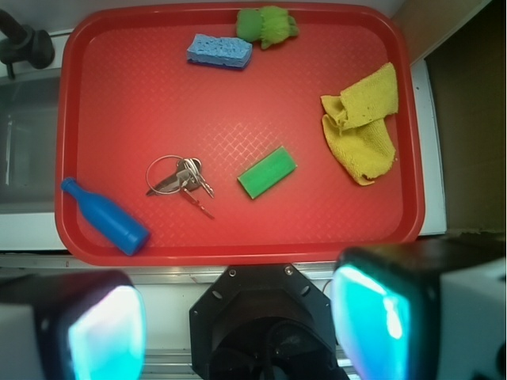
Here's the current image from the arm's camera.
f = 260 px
Roughly how long would you say the green block is, in inches? Just the number. 2.4
Edge to edge, how wide is the green block, in inches? Just the number. 1.2
distance from camera to the red tray, in inches? Just the number. 11.7
distance camera the green block
Report lengths in inches. Just the number. 10.9
